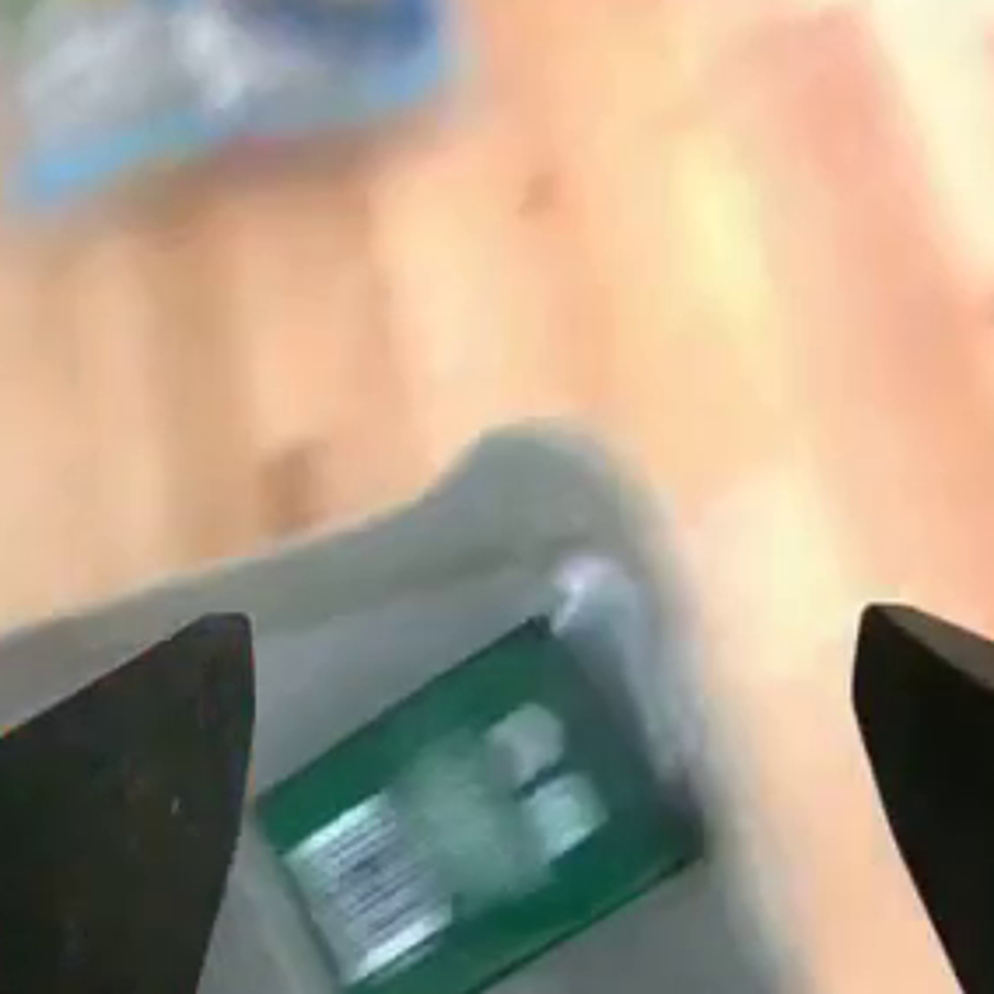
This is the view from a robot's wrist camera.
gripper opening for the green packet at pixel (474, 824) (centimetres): 7.6
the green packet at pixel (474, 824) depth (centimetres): 22.9
